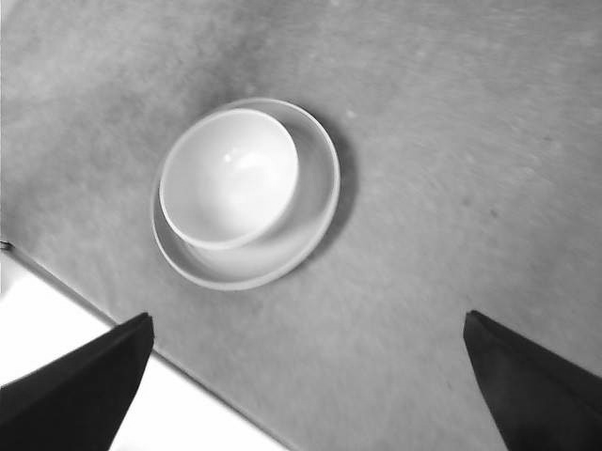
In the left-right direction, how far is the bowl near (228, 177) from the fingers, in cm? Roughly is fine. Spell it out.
left: eight centimetres

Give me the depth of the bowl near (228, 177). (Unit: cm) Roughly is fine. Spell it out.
forty-four centimetres

